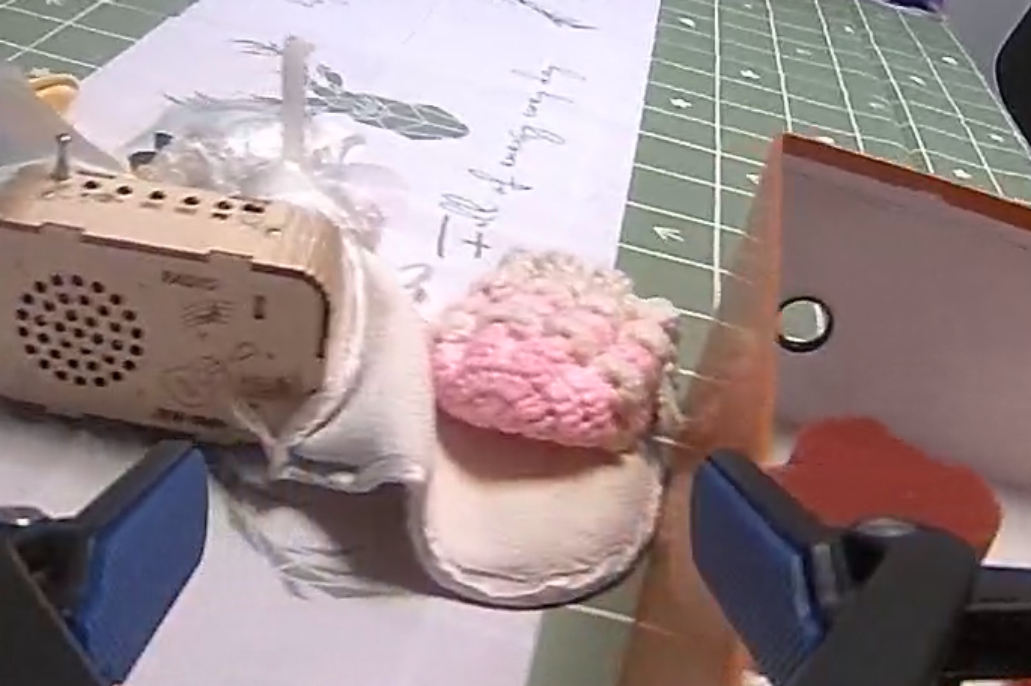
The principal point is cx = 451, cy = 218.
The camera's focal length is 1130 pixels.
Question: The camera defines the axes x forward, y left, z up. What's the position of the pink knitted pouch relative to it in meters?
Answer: (0.364, -0.032, -0.049)

